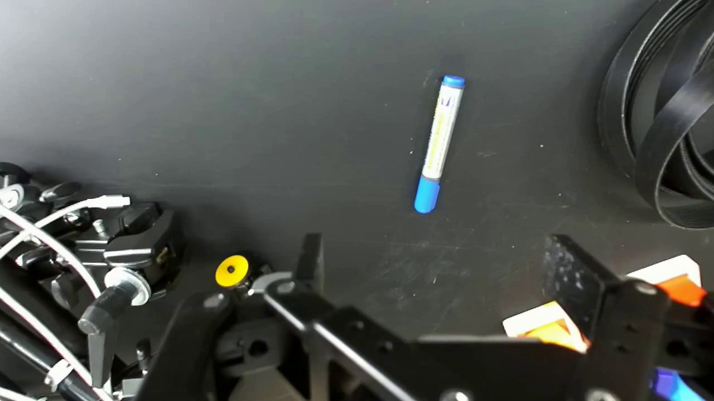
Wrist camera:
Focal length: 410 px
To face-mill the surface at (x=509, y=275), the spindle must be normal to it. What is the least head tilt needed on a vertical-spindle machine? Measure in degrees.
0
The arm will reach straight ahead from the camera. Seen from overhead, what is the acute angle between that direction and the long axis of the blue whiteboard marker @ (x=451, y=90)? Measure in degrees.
10
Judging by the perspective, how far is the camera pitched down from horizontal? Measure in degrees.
61
